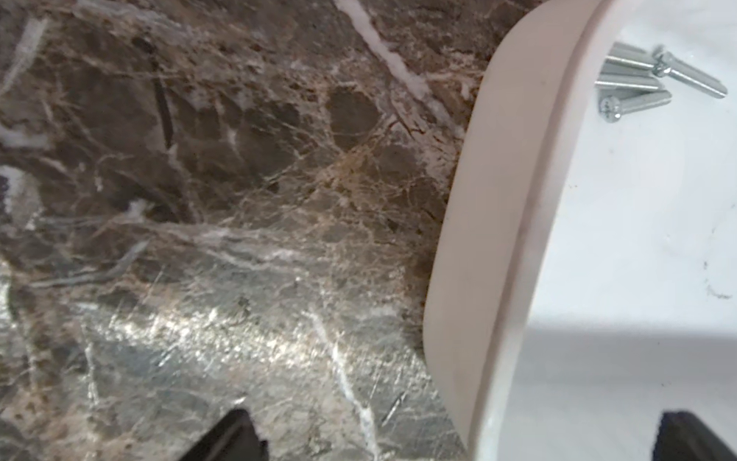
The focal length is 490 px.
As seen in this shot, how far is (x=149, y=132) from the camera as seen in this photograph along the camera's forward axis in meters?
0.14

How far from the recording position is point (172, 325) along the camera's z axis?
15.5cm

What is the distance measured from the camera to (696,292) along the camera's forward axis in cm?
21.2

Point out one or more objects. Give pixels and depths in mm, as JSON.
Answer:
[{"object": "marble table", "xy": [74, 61], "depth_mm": 129}, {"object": "screws", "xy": [649, 82], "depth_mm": 169}, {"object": "storage box", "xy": [460, 252], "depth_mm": 143}]

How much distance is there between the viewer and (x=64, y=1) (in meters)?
0.12

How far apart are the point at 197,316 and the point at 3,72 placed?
72 mm

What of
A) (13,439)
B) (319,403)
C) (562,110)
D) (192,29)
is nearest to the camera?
(562,110)

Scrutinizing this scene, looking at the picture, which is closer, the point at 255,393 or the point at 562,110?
the point at 562,110

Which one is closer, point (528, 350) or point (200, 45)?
point (200, 45)

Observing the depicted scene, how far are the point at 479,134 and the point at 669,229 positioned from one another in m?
0.11

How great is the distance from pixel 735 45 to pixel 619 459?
5.87 inches

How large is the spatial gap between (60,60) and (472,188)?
10.6 cm

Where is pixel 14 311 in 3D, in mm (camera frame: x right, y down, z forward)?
(-84, 17, 143)

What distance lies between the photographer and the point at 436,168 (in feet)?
0.53

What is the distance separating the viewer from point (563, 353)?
7.76 inches

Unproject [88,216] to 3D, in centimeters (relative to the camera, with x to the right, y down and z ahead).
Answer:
(-6.8, -0.5, 14.0)

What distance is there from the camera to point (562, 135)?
93 millimetres

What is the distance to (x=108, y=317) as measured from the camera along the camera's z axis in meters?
0.15
